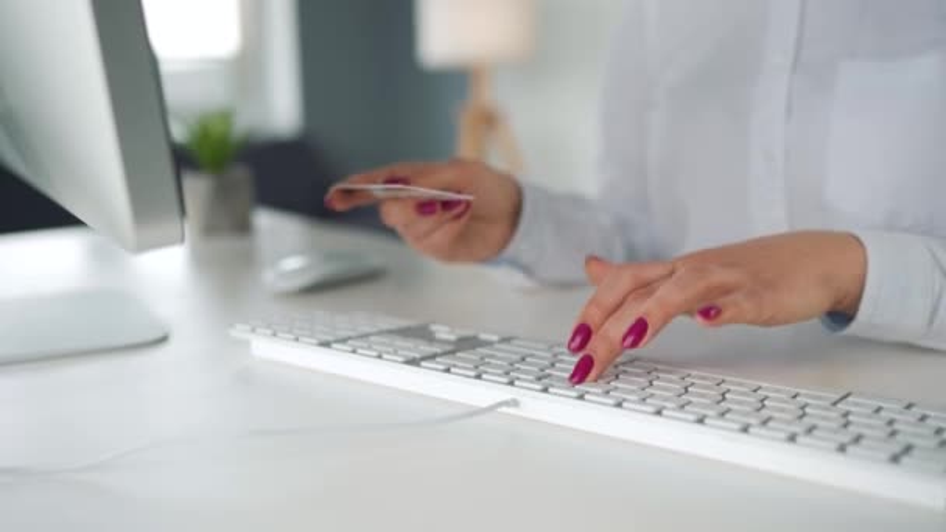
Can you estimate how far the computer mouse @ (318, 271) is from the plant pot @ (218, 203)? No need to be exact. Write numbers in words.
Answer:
Thirty centimetres
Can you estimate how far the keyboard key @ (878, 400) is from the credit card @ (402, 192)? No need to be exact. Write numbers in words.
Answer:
Thirty-five centimetres
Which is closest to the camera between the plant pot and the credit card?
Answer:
The credit card
